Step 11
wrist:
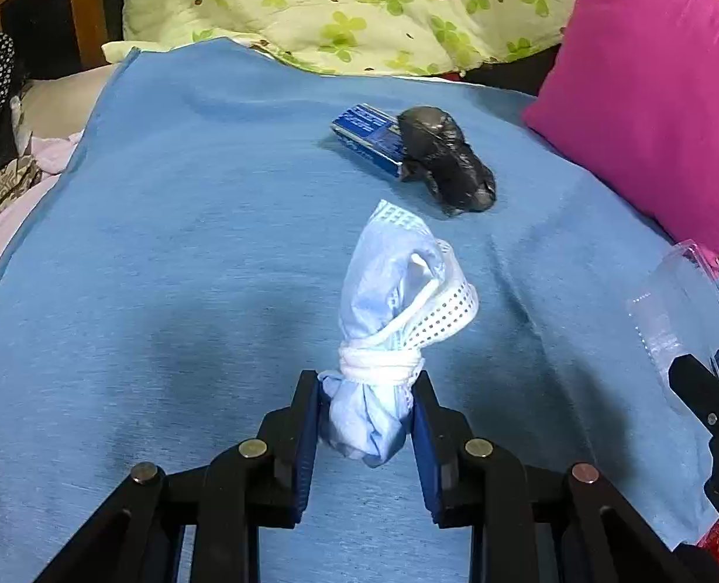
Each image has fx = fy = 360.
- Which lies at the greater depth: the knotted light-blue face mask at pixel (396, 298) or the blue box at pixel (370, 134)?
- the blue box
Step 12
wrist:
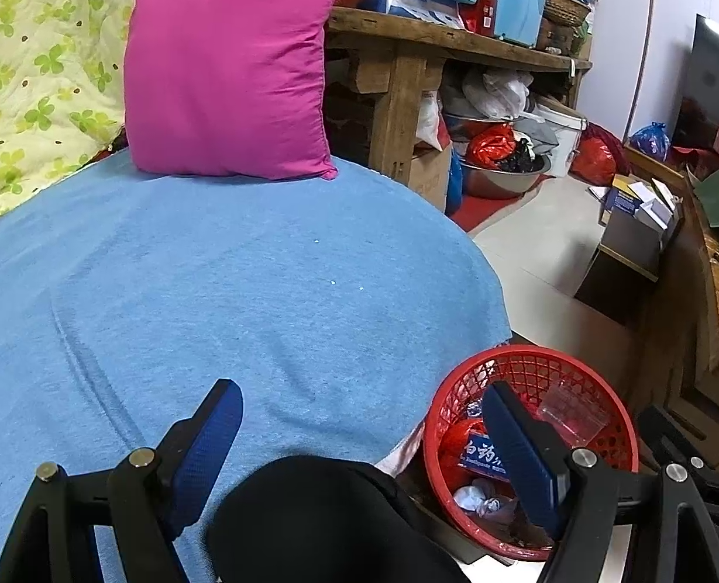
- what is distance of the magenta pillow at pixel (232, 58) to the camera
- 13.8 inches
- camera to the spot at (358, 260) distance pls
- 14.7 inches
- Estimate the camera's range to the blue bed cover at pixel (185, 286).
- 12.8 inches
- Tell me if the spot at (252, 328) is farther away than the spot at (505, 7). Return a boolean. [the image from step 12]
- false
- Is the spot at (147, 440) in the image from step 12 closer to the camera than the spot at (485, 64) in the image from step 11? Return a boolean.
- true
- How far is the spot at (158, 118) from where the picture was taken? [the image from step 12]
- 16.5 inches
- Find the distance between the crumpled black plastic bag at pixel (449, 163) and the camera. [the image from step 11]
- 11.3 inches
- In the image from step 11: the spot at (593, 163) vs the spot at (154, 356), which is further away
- the spot at (593, 163)
